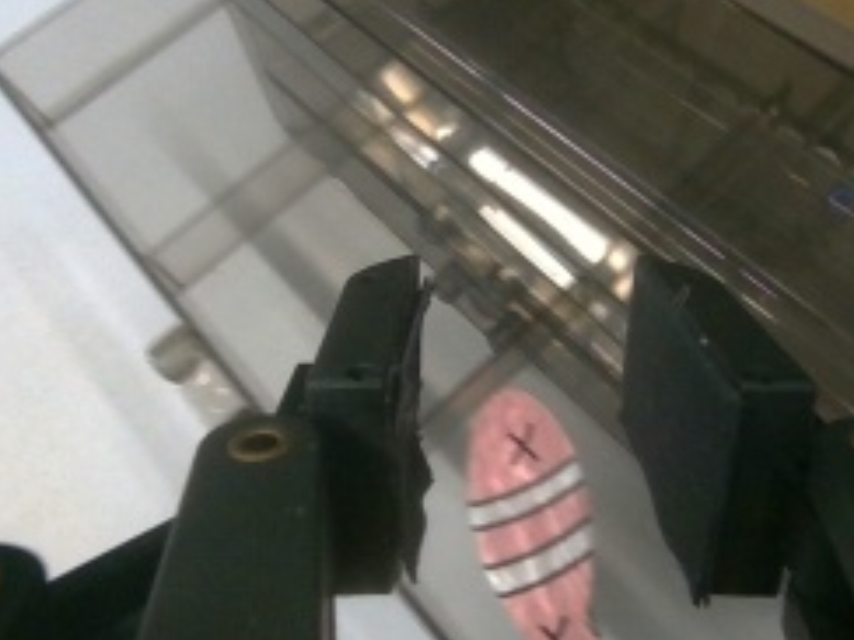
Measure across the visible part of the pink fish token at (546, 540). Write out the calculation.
Real size ~ 1.9 cm
Endpoints: (483, 559), (588, 529)
Size in the image = sqrt((588 - 483)**2 + (559 - 529)**2) = 109 px
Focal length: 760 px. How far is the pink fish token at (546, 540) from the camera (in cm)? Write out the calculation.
Depth = focal length * real size / size in the image = 760 * 1.9 / 109 = 13.2 cm
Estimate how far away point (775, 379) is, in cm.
7.4
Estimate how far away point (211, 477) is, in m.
0.07
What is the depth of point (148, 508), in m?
0.23
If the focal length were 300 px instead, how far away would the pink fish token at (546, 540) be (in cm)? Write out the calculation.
Depth = focal length * real size / size in the image = 300 * 1.9 / 109 = 5.2 cm
